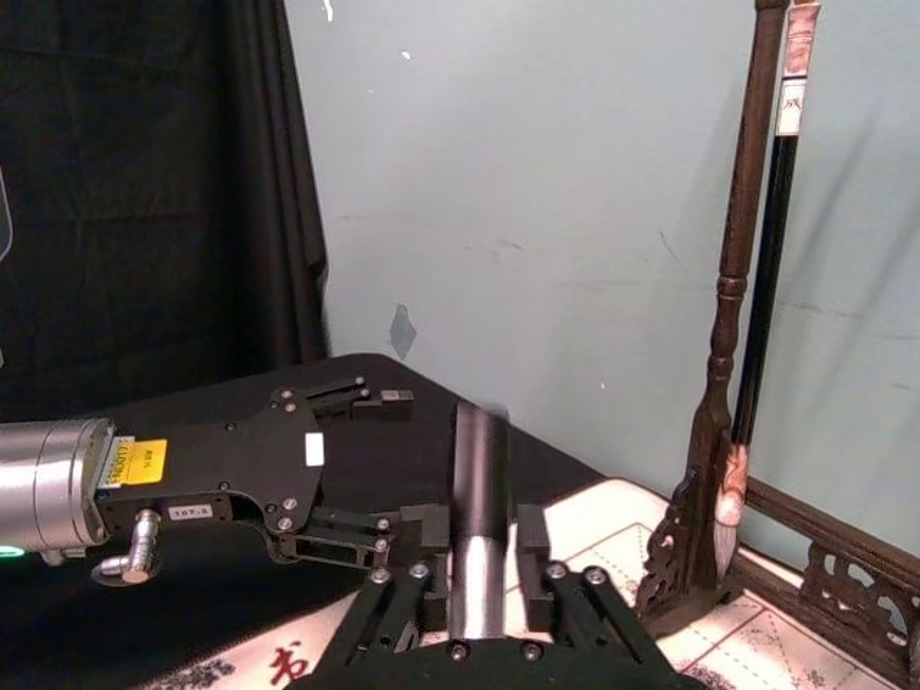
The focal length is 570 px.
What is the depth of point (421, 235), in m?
0.651
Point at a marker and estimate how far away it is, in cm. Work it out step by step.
Position in the image: (480, 502)
Endpoints: (452, 520), (509, 522)
Span in the image = √((509 - 452)² + (522 - 520)²) = 57 px
True span ≈ 1.6 cm
Distance from the camera = focal length · true span / span in the image = 570 · 1.6 / 57 = 16.0 cm
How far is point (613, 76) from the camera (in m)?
0.415
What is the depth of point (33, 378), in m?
0.739
